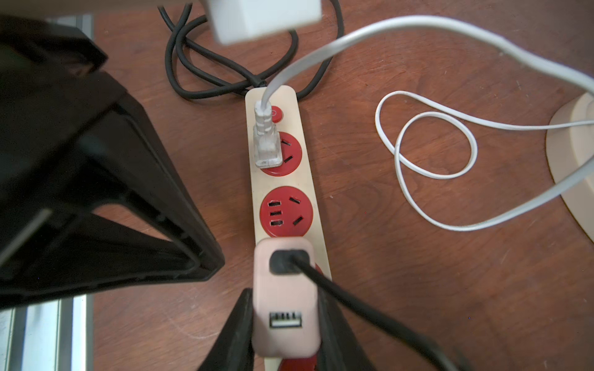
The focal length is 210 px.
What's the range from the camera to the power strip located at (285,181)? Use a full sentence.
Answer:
The power strip located at (285,181) lies at roughly 0.15 m from the camera.
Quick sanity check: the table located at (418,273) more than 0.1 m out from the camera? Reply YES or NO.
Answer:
YES
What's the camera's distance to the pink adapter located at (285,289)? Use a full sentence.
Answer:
The pink adapter located at (285,289) has a depth from the camera of 0.08 m.
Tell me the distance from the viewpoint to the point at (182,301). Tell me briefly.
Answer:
The camera depth at the point at (182,301) is 0.15 m.
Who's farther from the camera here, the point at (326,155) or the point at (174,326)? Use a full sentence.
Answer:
Ranking the point at (326,155) and the point at (174,326) by depth, the farther comes out as the point at (326,155).
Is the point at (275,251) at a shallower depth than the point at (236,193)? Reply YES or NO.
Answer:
YES
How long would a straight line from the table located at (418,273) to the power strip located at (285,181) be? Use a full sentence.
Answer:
The distance from the table located at (418,273) to the power strip located at (285,181) is 0.12 m.
